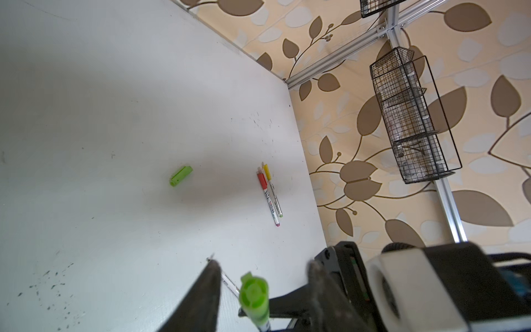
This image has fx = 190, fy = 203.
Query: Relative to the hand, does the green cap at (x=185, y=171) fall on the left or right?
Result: Left
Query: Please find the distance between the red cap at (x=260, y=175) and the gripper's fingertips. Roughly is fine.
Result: 37 cm
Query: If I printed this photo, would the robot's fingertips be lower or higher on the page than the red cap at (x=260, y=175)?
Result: Lower
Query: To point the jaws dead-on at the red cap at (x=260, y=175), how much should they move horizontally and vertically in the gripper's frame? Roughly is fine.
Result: 1 cm left and 15 cm down
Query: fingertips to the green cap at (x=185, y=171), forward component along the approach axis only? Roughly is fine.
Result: 20 cm
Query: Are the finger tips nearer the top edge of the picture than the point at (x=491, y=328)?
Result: Yes
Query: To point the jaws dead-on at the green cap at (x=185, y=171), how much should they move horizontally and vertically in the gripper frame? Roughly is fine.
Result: 13 cm left and 5 cm down
